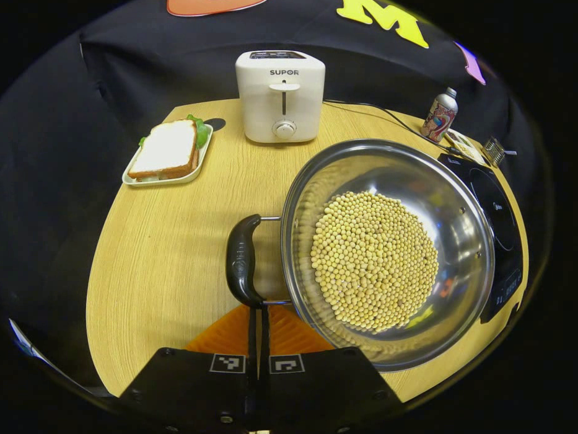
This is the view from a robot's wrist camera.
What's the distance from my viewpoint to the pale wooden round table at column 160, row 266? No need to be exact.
7 inches

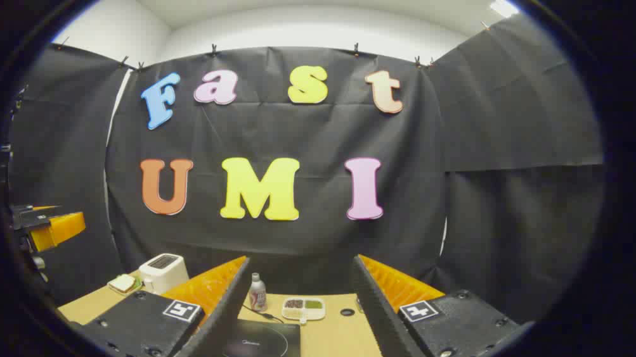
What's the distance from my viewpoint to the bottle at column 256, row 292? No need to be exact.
23 inches

